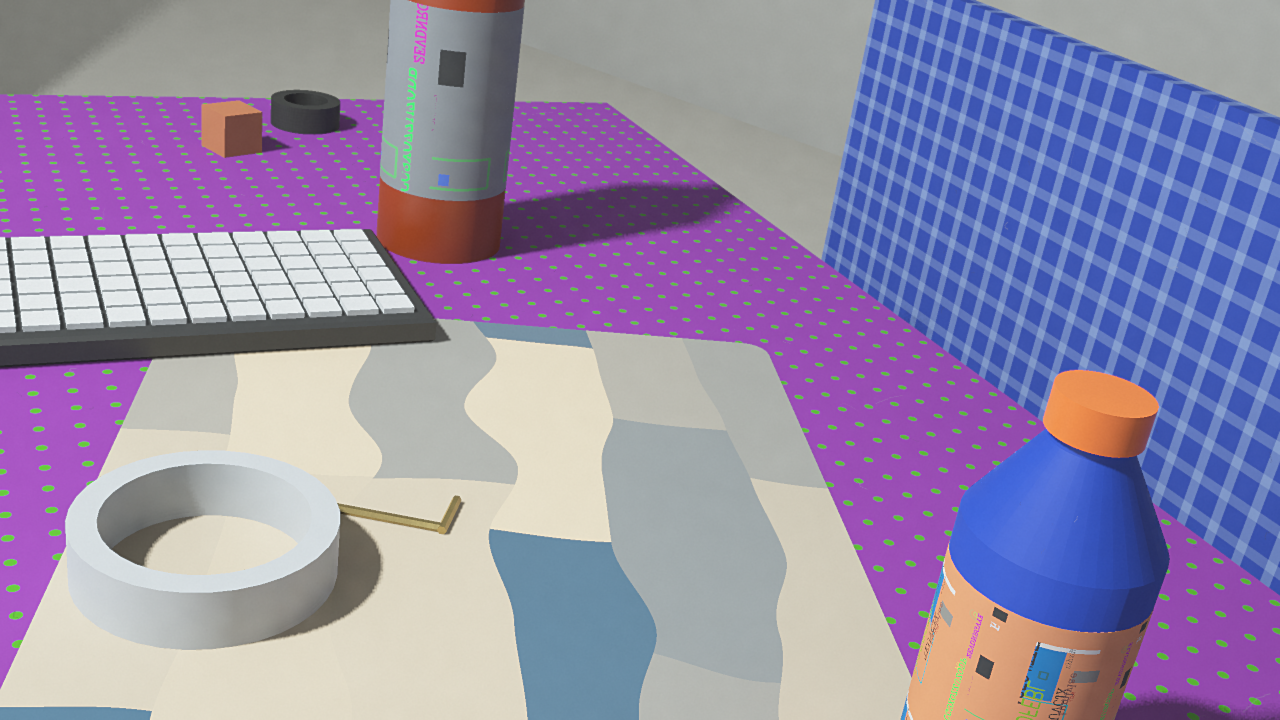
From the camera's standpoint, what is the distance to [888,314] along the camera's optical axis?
2.812ft

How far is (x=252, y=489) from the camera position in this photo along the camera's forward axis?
55.5 cm

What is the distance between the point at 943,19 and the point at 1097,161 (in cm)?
22.5

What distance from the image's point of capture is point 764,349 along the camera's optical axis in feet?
2.57

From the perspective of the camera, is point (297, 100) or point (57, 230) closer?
point (57, 230)

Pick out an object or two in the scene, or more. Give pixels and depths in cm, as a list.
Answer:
- hex key [405, 519]: 57.1 cm

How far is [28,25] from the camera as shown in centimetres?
357.7

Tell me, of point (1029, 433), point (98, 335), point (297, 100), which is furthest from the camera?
point (297, 100)

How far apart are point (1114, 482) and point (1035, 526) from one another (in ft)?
0.09

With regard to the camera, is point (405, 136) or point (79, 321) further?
point (405, 136)

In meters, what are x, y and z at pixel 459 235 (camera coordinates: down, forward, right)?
(-0.074, 0.826, -0.107)

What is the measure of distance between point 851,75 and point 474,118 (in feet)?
9.12

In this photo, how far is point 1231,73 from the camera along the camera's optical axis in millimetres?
2866

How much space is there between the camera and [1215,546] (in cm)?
98.3

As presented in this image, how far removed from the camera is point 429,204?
815mm

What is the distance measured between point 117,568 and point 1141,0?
288.3 cm

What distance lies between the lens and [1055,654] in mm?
409

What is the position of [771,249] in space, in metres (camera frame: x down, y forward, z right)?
(-0.074, 0.933, 0.088)
